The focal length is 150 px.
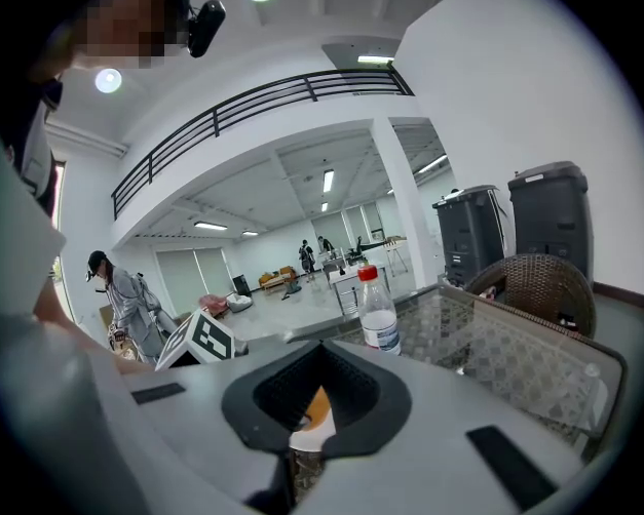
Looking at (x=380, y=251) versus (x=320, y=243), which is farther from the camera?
(x=320, y=243)

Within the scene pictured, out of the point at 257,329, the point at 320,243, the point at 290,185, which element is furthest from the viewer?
the point at 320,243

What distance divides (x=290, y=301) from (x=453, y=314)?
148.14 inches

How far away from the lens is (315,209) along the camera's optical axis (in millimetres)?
4672

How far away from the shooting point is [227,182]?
2.297 metres

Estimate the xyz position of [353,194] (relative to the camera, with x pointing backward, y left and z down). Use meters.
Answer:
(-4.600, -0.984, -1.968)

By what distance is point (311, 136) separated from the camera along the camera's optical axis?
66.26 inches

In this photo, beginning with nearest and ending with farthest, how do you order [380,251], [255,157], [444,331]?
[444,331] < [255,157] < [380,251]

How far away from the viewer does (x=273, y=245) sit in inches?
192.54

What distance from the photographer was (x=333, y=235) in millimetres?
4982

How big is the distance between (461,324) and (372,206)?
5.069 m

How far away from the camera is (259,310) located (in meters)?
3.737

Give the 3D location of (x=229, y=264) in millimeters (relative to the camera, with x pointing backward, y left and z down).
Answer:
(-4937, 3208, 214)

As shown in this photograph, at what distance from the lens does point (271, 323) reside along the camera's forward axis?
2.803 m

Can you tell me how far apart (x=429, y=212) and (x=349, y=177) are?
11.282 ft

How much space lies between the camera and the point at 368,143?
2.451m

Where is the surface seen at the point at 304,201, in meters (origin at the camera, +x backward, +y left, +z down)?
(-4.381, 0.509, -1.632)

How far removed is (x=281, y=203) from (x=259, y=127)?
8.972ft

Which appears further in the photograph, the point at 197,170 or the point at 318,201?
the point at 318,201

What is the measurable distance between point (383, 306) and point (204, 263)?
19.279ft

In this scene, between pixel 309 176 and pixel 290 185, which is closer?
pixel 309 176

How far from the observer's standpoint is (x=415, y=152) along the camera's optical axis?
3.049 meters

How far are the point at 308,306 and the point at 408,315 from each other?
2.908m
